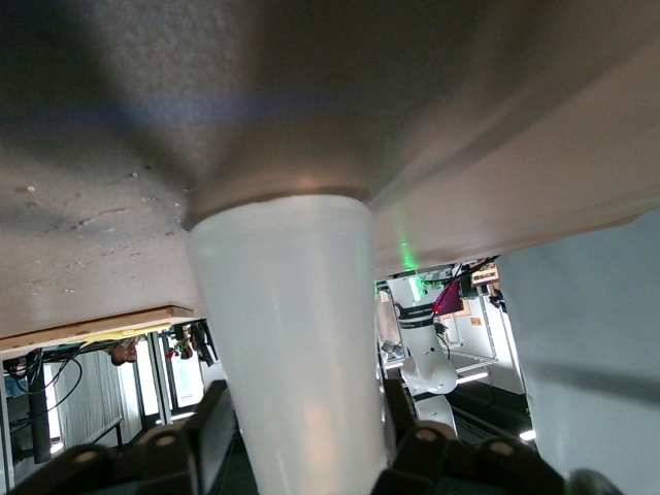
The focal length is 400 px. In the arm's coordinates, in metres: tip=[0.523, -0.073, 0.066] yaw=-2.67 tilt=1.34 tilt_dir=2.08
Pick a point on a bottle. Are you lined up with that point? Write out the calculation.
Bottle: pixel (289, 340)
Spot straight below the gripper: (277, 229)
Gap right in the picture ≈ 0.002 m
Gap up in the picture ≈ 0.042 m (measured parallel to the ground, though from here the point appears below the landing spot)
Picture right, in the arm's axes = (cos(yaw), sin(yaw)) = (cos(-2.67), sin(-2.67)) = (-0.891, -0.454)
Picture up, in the arm's axes = (-sin(yaw), cos(yaw)) = (0.454, -0.891)
Move = gap right · picture right + gap up · picture up = 0.002 · (-0.891, -0.454) + 0.042 · (0.454, -0.891) = (0.017, -0.038) m
New position = tip + move = (0.523, -0.073) + (0.017, -0.038) = (0.540, -0.111) m
Distance to move = √(0.017² + (-0.038)²) = 0.042 m
Lined up (within 0.02 m)? 0.042 ≥ 0.02, so no
